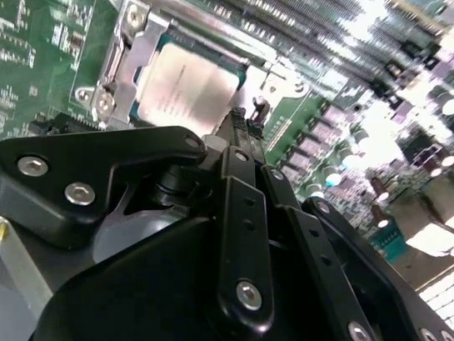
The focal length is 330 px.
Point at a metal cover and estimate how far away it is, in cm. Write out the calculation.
Pixel: (185, 91)
Edges: (141, 73), (226, 113)
Size in pixels = sqrt((226 - 141)^2 + (113 - 73)^2) = 94 px
Physical size: about 4.5 cm
Depth = focal length * physical size / size in pixels = 330 * 4.5 / 94 = 15.8 cm
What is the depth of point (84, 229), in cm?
6.9
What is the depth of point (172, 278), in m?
0.067
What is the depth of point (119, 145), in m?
0.092
